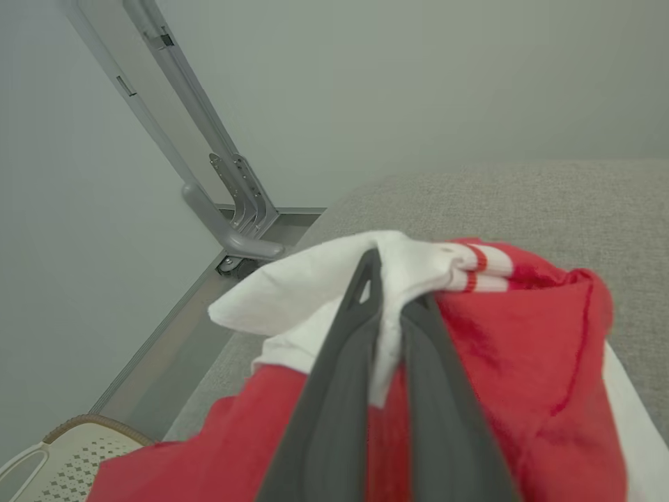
### Q: distance between the spot at pixel (293, 123) and the spot at pixel (191, 143) (millimeters)?
around 256 millimetres

### Q: distance between the spot at pixel (330, 173) and the spot at pixel (14, 157) (millimeters)?
around 510 millimetres

### Q: distance between the spot at pixel (0, 235) and the spot at pixel (170, 336) (millimeters)?
around 331 millimetres

### Can you tell how far the spot at pixel (191, 143) is from the camera (millimeters)?
around 787 millimetres

### If I'm looking through this camera, how far away is the spot at pixel (330, 173) (millimeters)?
around 739 millimetres

### Would you say the spot at pixel (106, 67) or the spot at pixel (0, 235) is farther from the camera?
the spot at pixel (106, 67)

